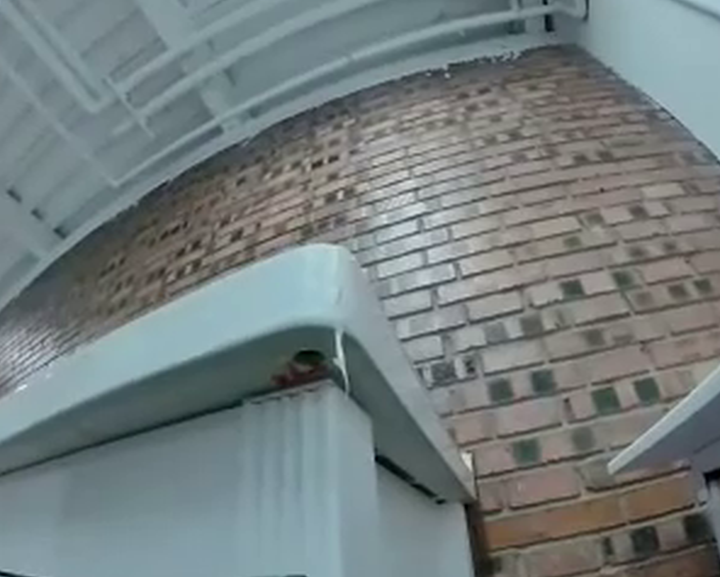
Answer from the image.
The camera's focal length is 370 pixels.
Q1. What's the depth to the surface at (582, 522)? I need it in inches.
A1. 15.8 in

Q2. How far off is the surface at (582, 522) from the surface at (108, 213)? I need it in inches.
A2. 101.5 in

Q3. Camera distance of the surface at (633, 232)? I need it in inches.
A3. 27.4 in

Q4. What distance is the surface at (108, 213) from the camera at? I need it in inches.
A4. 81.2 in

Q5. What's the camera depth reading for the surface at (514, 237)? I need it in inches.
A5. 31.3 in

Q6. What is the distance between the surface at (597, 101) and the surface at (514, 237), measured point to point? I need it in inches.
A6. 27.2 in

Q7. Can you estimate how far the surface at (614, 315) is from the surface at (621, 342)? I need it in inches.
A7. 2.3 in

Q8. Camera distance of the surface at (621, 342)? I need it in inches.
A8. 22.0 in

